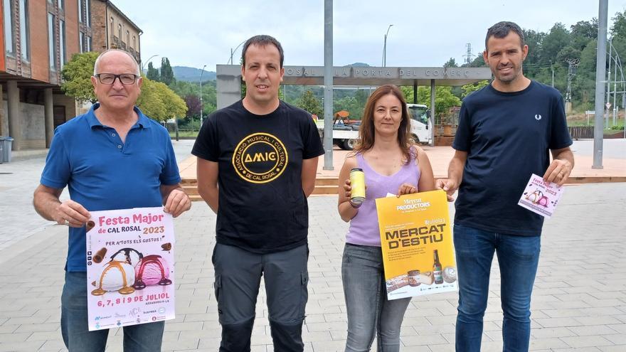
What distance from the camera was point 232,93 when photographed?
2245 cm

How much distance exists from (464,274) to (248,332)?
1376 mm

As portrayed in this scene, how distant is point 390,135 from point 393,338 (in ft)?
3.92

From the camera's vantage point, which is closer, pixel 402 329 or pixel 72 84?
pixel 402 329

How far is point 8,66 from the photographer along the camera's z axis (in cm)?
2498

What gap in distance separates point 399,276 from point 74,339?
172cm

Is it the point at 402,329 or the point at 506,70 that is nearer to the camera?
the point at 506,70

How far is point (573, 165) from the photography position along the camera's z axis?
2.91 m

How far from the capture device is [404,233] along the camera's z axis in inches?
110

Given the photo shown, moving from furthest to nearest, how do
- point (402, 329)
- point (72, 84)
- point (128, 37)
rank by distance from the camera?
point (128, 37) > point (72, 84) > point (402, 329)

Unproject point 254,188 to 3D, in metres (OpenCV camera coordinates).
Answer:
(-0.32, 0.07, 2.67)

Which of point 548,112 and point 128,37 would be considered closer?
point 548,112

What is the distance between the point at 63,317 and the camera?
98.3 inches

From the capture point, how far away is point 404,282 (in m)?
2.80

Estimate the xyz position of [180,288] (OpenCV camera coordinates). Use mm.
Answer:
(-1451, 1230, 5367)

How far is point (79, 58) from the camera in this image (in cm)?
3167

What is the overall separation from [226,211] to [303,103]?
1919 inches

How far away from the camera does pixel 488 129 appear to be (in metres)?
2.93

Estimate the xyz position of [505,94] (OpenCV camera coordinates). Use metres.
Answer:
(1.15, -0.48, 2.93)

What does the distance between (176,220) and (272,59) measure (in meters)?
7.29

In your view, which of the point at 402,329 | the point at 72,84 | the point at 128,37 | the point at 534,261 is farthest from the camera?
the point at 128,37

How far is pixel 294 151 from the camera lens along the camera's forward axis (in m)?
2.74

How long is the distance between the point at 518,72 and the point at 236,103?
1.65m
